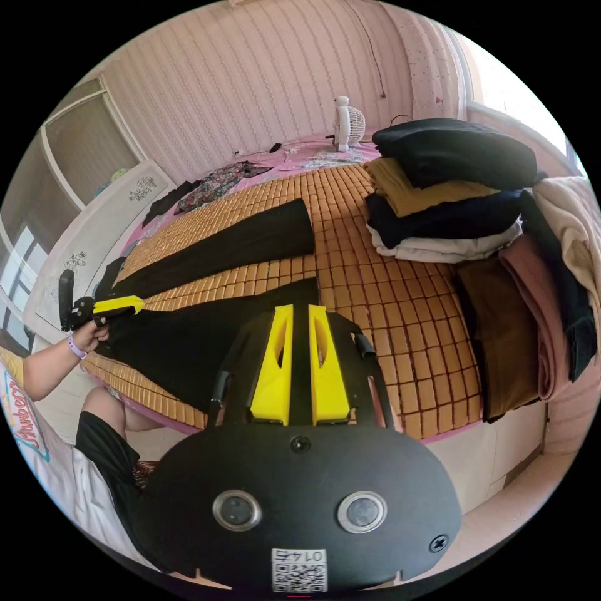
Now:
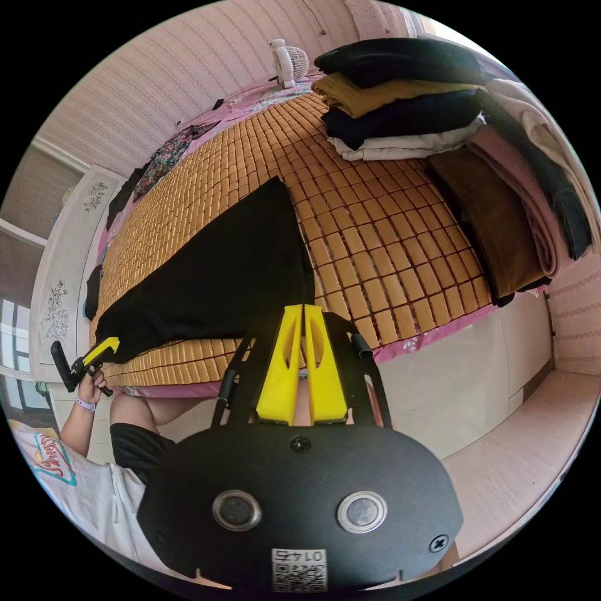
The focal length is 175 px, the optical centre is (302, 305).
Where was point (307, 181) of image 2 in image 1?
[337, 268]
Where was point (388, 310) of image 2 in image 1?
hidden
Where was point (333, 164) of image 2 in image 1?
[365, 256]
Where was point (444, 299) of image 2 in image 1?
[436, 415]
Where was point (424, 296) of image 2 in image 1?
[418, 410]
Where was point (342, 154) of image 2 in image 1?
[377, 247]
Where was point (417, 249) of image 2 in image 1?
[423, 362]
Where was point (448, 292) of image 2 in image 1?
[442, 409]
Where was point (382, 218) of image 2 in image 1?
[398, 326]
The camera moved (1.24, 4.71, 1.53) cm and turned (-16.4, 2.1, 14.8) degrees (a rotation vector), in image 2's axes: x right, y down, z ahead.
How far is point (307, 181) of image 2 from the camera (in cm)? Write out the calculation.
Same point in image 1: (337, 268)
Lens distortion: too large to triangulate
Estimated depth ≈ 24.2 cm
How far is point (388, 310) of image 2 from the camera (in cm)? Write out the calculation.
Same point in image 1: hidden, so can't triangulate
Estimated depth ≈ 18.6 cm
